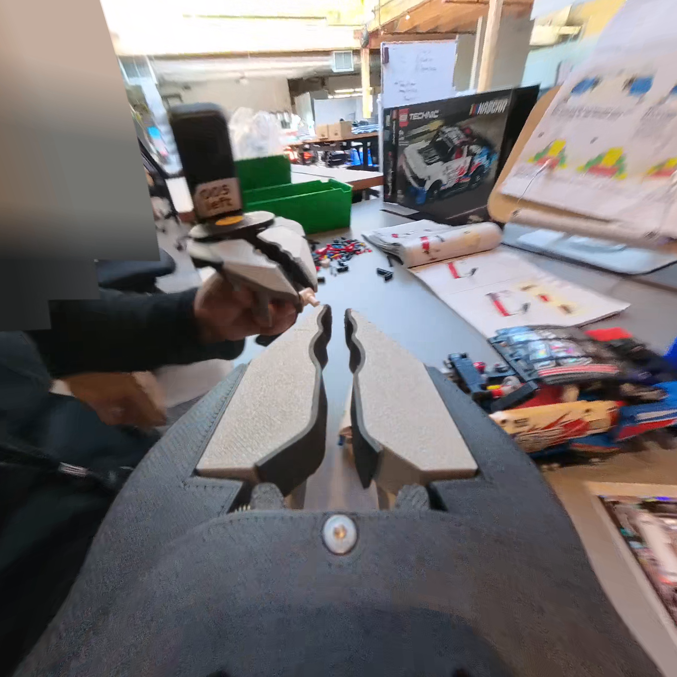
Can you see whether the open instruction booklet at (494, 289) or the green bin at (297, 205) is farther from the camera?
green bin
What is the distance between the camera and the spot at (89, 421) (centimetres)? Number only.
26.3
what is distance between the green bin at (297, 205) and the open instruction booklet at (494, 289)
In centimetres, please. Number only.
51.4
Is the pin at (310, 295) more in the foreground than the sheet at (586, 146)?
yes
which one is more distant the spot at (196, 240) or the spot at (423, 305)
spot at (423, 305)
